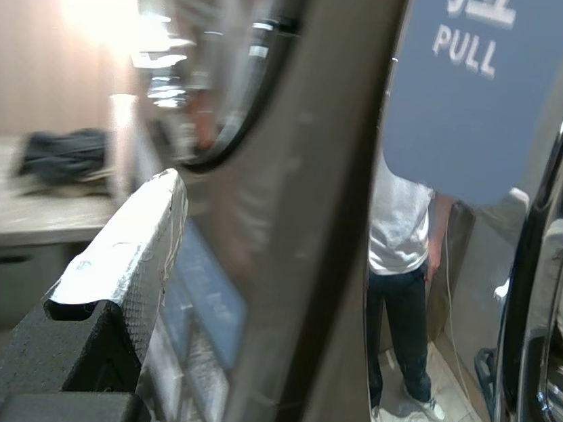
**is pixel column 7, row 206 more distant from the lens than pixel column 26, row 91
Reply YES or NO.**
NO

**Tell me how far into the scene pixel column 230, row 274 sits, measured from the camera.**
Roughly 0.444 metres from the viewpoint.

**Say the depth of pixel column 74, row 214.**
About 1.119 metres from the camera.

**Looking at this photo, what's the depth of pixel column 236, row 233?**
The depth is 0.426 metres.

**Tell me the distance between the camera and pixel column 169, row 387.**
0.677 metres or so.

**Find the depth of pixel column 87, row 87.**
1.391 metres, roughly.

**Pixel column 230, row 274 to pixel column 236, row 233, how far?**
0.046 metres

**Pixel column 169, row 387 is how far from pixel column 74, row 214?**
Just about 0.614 metres.

